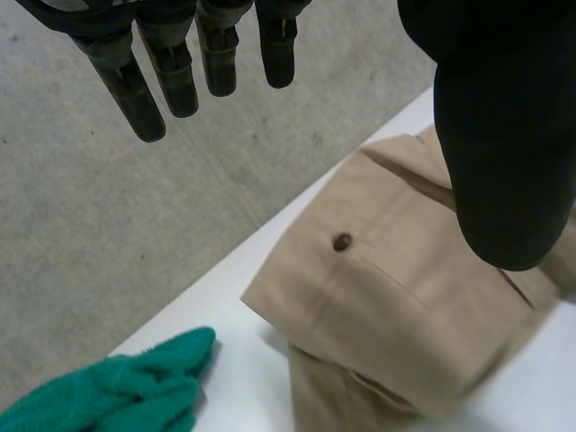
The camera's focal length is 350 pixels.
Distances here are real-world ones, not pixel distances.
1. How long would a straight line from pixel (12, 148) to pixel (424, 110) be?
approximately 76.9 centimetres
2. Please report the distance between the lens and pixel (196, 416).
approximately 31.9 centimetres
3. Is pixel (336, 100) in front of pixel (12, 148), as seen from the camera? Answer yes or no.
no
4. Which is farther from the spot the photo was taken from, pixel (39, 202) or pixel (337, 91)?
pixel (337, 91)
5. Camera distance of pixel (193, 52)?
approximately 64.3 centimetres
